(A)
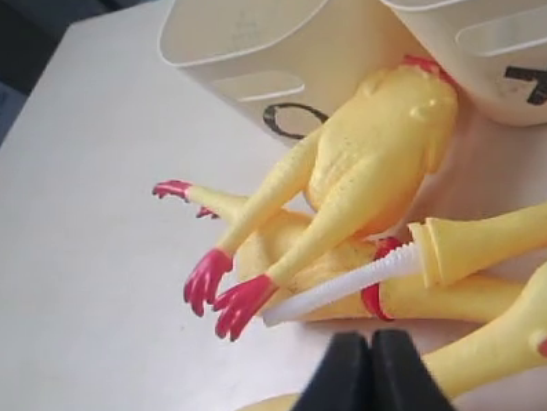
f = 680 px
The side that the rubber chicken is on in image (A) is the right.
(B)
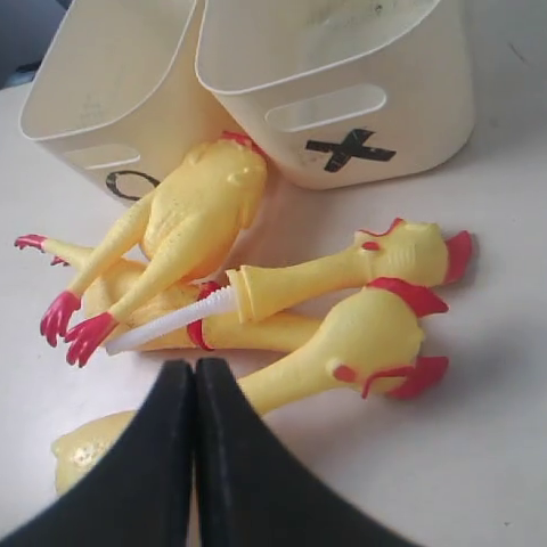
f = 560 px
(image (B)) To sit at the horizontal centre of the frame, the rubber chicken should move right.
